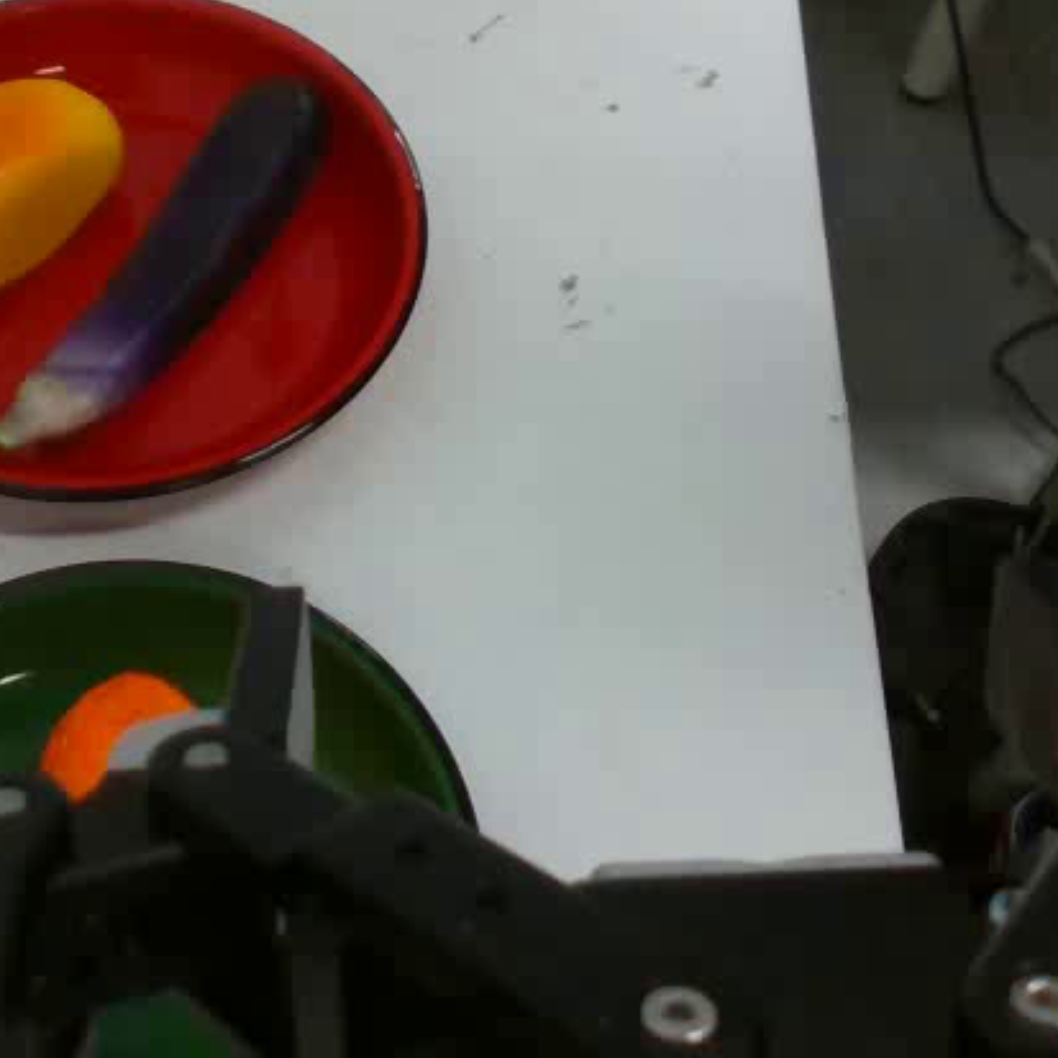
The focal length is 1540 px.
- What's the camera depth reading for the eggplant in inches? Roughly is fine. Use a full sentence.
- Looking through the camera, the eggplant is about 23 in away.
